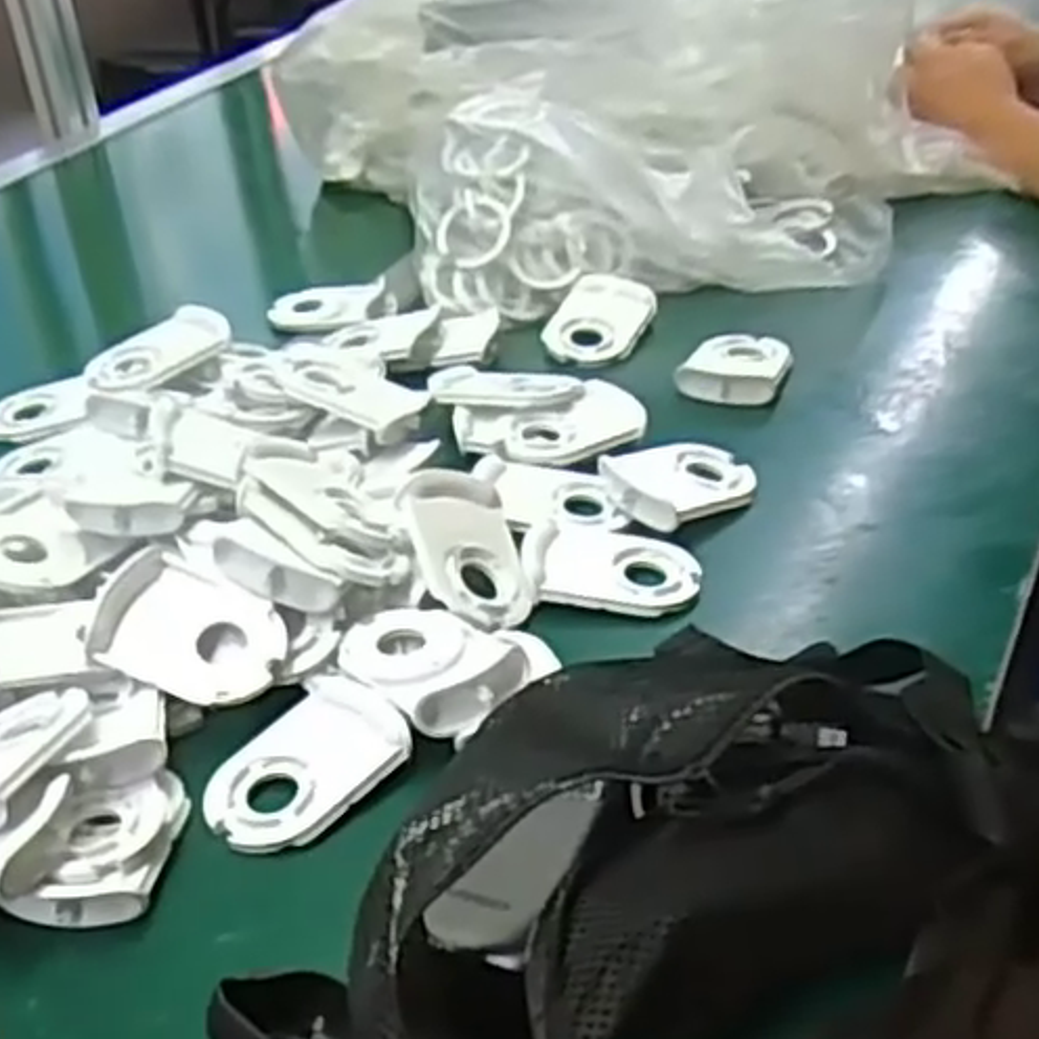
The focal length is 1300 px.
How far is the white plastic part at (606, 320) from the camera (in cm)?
84.9
